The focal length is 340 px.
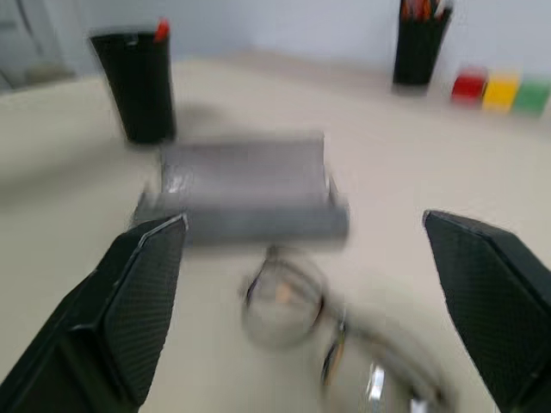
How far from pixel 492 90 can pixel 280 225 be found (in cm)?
44.8

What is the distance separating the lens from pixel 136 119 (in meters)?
0.365

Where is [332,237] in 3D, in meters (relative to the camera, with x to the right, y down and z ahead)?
(0.043, 0.023, 0.244)

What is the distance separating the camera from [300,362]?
177 millimetres

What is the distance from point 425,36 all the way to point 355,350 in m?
0.513

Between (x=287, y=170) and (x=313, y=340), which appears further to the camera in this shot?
(x=287, y=170)

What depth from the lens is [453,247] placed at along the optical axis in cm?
8.4

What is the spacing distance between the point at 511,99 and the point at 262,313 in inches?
19.76

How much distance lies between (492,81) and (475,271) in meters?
0.540

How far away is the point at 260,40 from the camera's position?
2.816ft

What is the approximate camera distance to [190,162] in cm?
30.9

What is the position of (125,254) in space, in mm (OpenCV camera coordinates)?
(-30, 10, 69)

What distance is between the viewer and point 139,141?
1.253 ft

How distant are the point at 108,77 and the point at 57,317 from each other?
343mm

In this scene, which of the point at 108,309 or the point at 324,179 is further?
the point at 324,179

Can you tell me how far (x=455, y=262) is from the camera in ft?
0.272

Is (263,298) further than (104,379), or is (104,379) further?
(263,298)

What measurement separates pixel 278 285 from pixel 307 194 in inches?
4.41

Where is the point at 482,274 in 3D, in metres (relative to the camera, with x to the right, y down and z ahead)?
(0.045, 0.015, 0.072)

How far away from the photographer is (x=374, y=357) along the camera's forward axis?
0.581ft

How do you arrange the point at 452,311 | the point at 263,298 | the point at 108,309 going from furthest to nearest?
the point at 263,298 → the point at 452,311 → the point at 108,309

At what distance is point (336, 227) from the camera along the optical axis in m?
0.242

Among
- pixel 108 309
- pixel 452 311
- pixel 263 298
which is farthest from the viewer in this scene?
pixel 263 298
